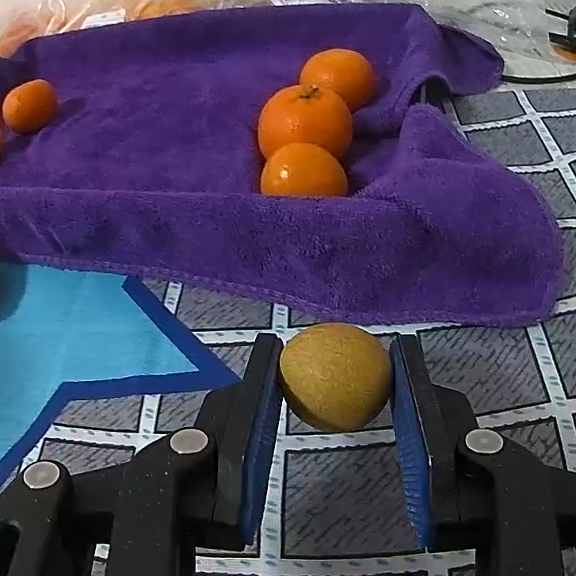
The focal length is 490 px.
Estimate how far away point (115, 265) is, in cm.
18.2
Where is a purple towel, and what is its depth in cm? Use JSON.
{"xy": [143, 173], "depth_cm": 23.0}
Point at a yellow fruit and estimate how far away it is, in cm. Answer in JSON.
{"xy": [333, 370], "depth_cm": 10.2}
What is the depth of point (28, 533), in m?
0.050
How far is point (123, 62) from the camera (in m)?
0.332
